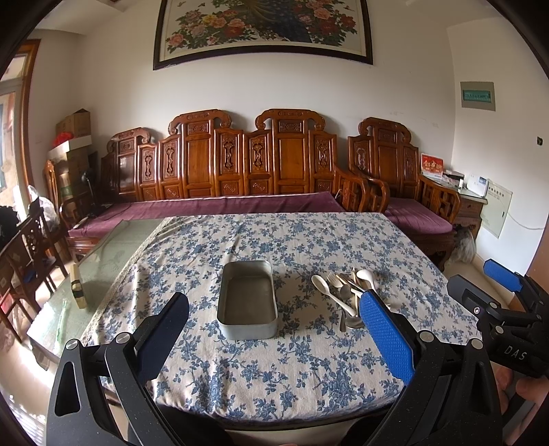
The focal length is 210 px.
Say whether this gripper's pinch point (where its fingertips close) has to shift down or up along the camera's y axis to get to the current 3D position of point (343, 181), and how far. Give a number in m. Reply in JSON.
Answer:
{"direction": "up", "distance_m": 0.388}

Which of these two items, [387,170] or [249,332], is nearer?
[249,332]

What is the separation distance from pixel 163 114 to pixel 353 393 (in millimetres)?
1980

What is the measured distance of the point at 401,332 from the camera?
0.071 metres

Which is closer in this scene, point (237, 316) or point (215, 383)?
point (215, 383)

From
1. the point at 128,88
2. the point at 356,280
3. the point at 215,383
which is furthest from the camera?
the point at 128,88

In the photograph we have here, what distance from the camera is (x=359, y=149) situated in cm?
148.0

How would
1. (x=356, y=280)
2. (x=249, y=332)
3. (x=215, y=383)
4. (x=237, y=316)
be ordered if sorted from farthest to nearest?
1. (x=356, y=280)
2. (x=237, y=316)
3. (x=249, y=332)
4. (x=215, y=383)

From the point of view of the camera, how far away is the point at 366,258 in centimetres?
64.6

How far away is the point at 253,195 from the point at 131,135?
48.37 inches

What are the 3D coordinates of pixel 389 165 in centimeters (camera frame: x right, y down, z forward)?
(96.0, -56.2, 150.0)

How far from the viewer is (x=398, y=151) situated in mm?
1461

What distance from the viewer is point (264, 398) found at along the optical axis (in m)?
0.280

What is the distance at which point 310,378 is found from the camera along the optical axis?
0.315m

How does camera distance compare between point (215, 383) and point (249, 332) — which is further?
point (249, 332)

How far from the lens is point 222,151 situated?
1.470 m

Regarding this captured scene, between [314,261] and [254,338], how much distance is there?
32.2cm

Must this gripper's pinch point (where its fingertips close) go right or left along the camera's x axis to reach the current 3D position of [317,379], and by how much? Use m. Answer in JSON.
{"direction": "right", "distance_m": 0.079}

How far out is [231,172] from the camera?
59.51 inches

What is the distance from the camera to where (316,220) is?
0.892m

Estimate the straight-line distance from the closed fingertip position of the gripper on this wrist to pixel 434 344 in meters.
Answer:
0.098

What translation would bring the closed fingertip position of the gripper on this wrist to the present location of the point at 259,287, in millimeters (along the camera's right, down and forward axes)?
(-38, 106, 406)

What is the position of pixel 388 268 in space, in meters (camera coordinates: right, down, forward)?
(0.364, 0.111, 0.593)

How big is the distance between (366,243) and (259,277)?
0.418 m

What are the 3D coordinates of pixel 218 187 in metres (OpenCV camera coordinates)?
(-0.423, -0.352, 1.539)

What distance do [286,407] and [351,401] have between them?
114 mm

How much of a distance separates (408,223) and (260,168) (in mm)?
1084
